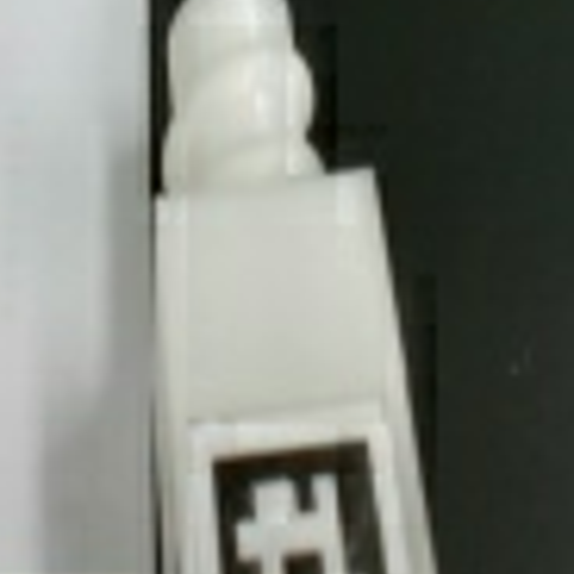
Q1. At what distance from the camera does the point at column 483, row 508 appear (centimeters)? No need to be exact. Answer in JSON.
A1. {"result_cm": 16}

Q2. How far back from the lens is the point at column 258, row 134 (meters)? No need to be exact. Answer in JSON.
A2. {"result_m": 0.14}

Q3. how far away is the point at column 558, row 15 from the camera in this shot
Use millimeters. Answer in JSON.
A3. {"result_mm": 188}

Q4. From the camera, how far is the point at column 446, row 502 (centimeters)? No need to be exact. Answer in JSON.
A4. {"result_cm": 16}

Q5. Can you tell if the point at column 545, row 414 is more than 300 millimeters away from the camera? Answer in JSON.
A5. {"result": false}

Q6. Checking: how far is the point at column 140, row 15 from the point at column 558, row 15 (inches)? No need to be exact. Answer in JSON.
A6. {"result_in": 3}

